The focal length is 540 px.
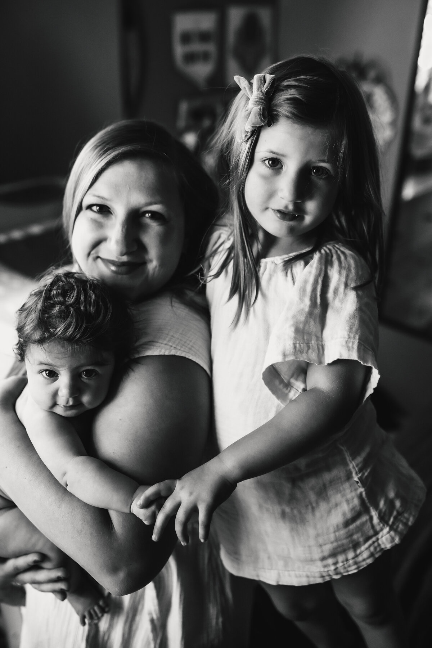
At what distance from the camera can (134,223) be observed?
857 mm

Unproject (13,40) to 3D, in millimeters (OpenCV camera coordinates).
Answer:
(-1091, -1532, 2918)

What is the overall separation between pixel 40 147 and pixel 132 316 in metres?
2.75

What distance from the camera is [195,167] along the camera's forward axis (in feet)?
3.17

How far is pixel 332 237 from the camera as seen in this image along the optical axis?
2.81ft

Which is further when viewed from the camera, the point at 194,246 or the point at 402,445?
the point at 402,445

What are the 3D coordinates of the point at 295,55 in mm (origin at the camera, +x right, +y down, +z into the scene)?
(119, -404, 813)

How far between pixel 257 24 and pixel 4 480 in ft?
11.0

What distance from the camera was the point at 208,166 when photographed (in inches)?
46.3

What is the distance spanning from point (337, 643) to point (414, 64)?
2.80 m

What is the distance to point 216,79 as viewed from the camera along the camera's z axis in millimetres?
3490

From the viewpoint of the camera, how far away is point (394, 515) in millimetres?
928

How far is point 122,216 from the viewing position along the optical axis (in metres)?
0.84

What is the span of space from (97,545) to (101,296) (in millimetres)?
353

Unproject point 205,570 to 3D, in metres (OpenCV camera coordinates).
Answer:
(-0.02, 0.46, 1.01)

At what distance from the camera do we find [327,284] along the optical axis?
31.0 inches

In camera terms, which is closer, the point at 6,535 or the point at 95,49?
the point at 6,535

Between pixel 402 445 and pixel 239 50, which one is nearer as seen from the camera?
pixel 402 445

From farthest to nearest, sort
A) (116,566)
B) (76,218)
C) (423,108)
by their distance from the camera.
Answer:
(423,108)
(76,218)
(116,566)

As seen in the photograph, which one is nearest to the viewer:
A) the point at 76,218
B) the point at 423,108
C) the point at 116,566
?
the point at 116,566

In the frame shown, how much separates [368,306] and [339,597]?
0.59 m

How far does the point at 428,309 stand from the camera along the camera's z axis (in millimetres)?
3719

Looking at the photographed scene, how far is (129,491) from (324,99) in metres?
0.61
